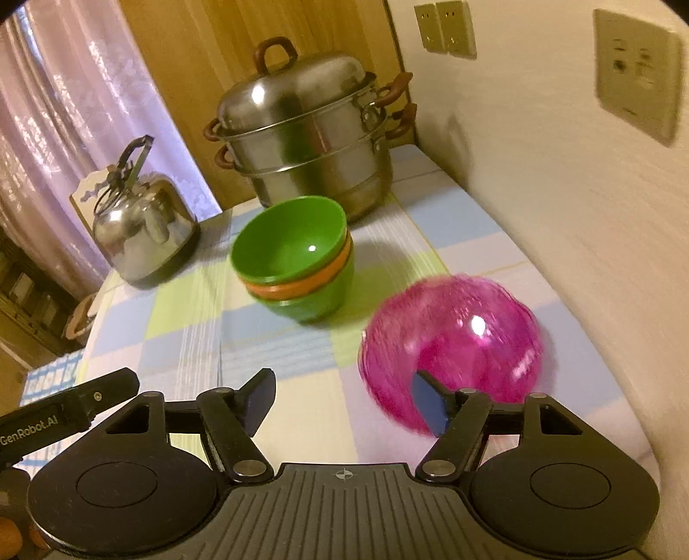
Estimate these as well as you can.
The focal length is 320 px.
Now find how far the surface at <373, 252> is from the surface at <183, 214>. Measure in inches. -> Approximately 16.5 inches.
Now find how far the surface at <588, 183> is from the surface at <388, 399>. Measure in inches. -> Approximately 11.4 inches.
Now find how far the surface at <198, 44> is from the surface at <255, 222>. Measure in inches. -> Approximately 17.2 inches.
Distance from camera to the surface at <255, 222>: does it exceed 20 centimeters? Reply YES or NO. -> YES.
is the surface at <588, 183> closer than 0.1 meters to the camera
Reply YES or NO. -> NO.
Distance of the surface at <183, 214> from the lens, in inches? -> Approximately 23.9 inches.
